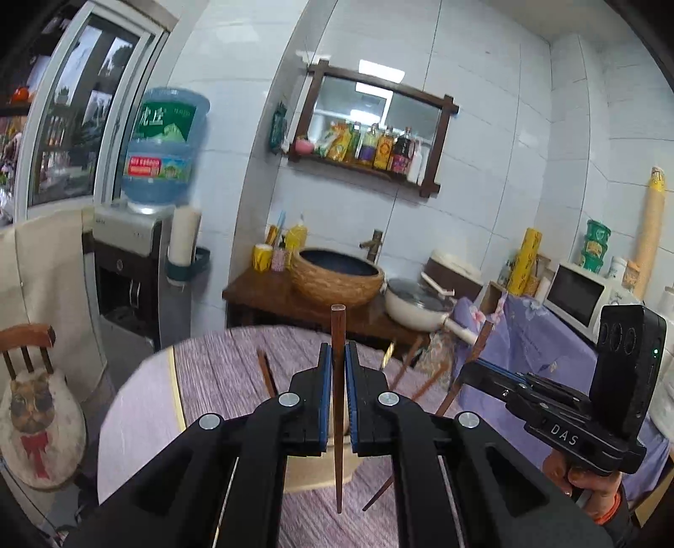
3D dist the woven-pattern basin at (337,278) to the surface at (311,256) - 0.29 m
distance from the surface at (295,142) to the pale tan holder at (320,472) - 1.19 m
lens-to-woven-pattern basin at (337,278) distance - 0.88 m
